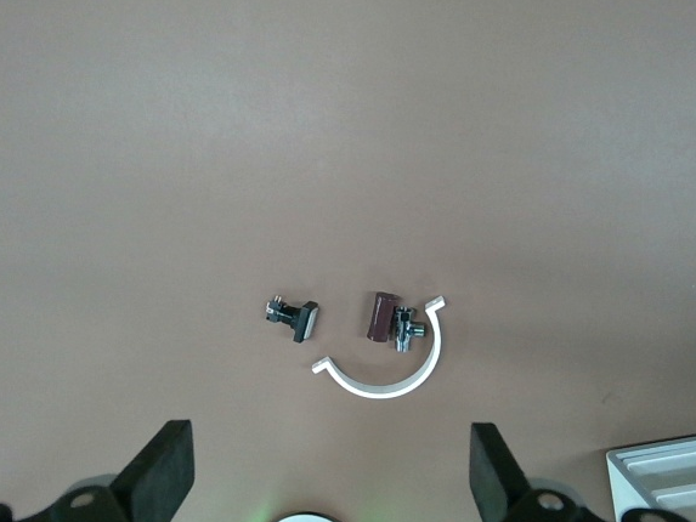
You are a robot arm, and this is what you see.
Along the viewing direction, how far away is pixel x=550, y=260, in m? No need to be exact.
0.60

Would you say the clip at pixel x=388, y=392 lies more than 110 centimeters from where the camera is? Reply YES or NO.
NO

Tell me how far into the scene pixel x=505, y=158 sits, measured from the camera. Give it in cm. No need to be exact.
58

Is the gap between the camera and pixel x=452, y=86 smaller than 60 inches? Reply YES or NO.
YES

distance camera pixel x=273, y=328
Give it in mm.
645

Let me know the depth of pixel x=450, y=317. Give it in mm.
623

